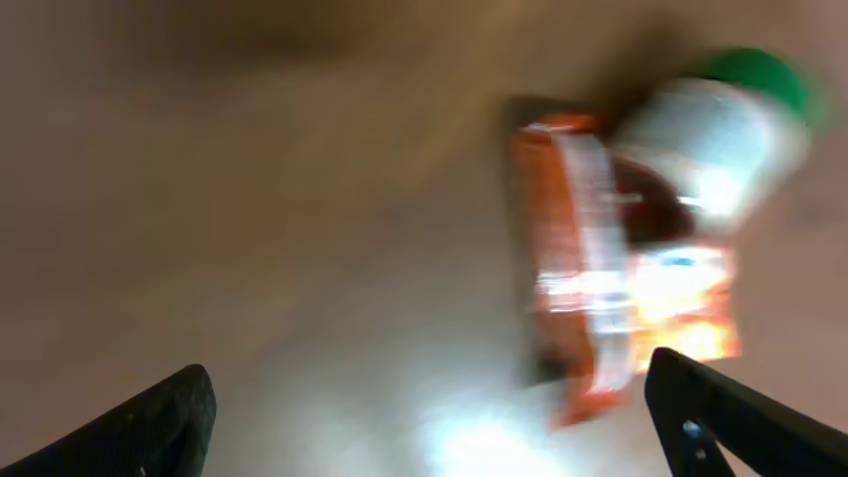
What distance along the pointing axis separates the jaws from the blurred orange packet at <598, 305> in centimetres? Digits only.
11.9
Is the green-capped white bottle at <722, 119> positioned less than 30 centimetres from the arm's fingertips?
Yes
How far across, left or right, is the blurred orange packet at <598, 305> from the jaws in centimetres?
right: 9.3
